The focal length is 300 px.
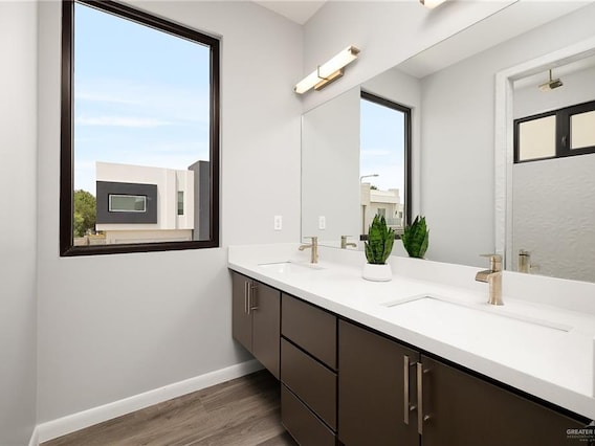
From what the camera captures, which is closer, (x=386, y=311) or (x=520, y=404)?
(x=520, y=404)

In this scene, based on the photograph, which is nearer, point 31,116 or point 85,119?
point 31,116

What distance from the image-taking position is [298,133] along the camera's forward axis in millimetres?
2286

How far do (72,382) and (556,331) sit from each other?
206cm

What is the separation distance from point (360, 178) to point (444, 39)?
2.64 ft

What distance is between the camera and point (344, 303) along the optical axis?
3.46ft

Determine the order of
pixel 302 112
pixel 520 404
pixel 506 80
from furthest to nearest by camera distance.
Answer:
pixel 302 112 > pixel 506 80 > pixel 520 404

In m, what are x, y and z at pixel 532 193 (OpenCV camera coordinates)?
(0.86, -0.11, 1.11)

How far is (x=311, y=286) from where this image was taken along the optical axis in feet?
4.29

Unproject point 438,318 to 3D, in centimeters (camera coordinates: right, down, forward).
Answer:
(44, 30, 94)

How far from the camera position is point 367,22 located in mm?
1739

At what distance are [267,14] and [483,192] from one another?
6.21 ft

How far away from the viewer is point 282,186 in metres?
2.20

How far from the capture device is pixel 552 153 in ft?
3.46

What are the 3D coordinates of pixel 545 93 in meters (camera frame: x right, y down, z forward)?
(0.87, -0.46, 1.06)

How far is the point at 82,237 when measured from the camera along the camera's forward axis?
1.55m

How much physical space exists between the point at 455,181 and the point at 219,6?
181cm

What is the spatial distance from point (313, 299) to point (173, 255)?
1.02 m

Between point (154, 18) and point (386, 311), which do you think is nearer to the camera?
point (386, 311)

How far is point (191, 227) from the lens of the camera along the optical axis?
1.93 meters

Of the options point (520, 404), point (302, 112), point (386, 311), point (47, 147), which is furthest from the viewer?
point (302, 112)

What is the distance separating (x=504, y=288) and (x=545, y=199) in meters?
0.36

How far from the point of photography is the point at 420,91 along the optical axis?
4.94 feet
